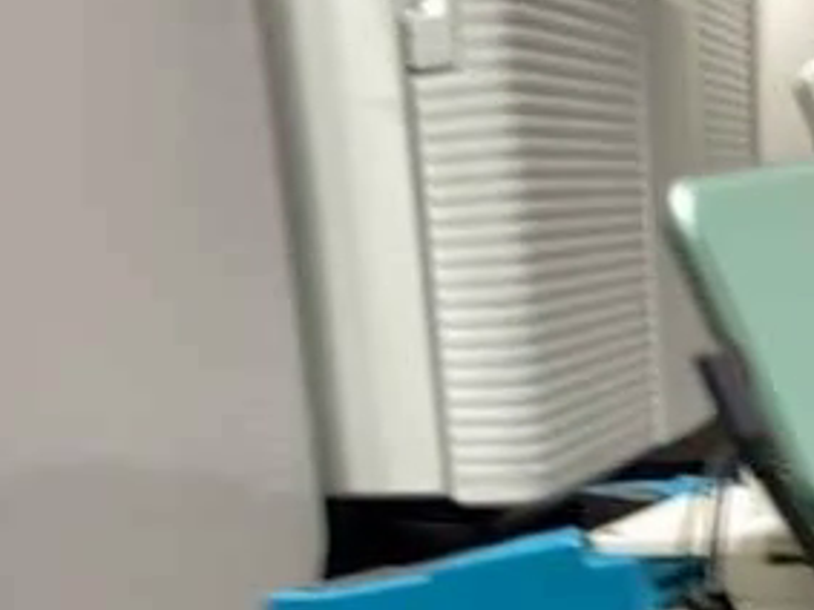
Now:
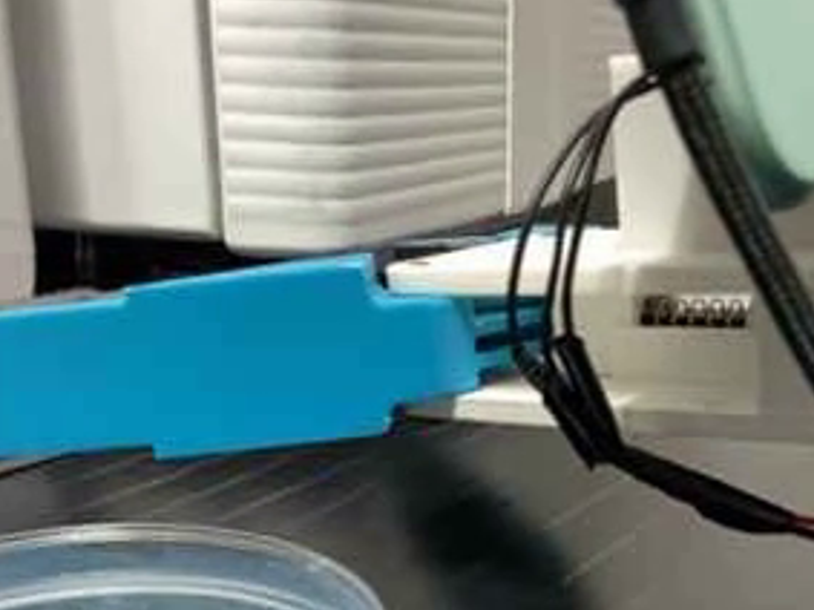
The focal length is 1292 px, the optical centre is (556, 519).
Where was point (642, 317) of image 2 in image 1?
[772, 560]
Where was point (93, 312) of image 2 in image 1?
[407, 586]
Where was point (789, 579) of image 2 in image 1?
out of view
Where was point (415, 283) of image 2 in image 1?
[612, 548]
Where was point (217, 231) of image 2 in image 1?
[448, 491]
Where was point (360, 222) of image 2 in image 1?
[555, 475]
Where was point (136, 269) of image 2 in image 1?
[385, 522]
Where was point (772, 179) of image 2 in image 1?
out of view
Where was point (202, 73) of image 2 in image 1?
[435, 383]
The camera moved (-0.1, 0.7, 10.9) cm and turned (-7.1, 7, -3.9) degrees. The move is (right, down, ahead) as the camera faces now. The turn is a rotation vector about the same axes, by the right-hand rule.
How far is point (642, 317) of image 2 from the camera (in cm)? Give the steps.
Match in image 1: (772, 560)
Lens distortion: small
Corrected for the turn = (772, 560) rotated by (7.1, -7, 3.9) degrees = (615, 409)
Shift in y = 409 − 317 = 92 px
Pixels from centre = 409 − 519 = -110 px
Depth = (focal length × move down − pixels from centre × move ahead) ÷ shift = (1292 × 0.7 − (-110) × 10.9) ÷ 92 = (904.4 − (-1199)) ÷ 92 = 2103.4 ÷ 92 = 22.9 cm
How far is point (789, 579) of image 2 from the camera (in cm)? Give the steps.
Match in image 1: out of view, so can't triangulate
Estimated depth ≈ 28.1 cm
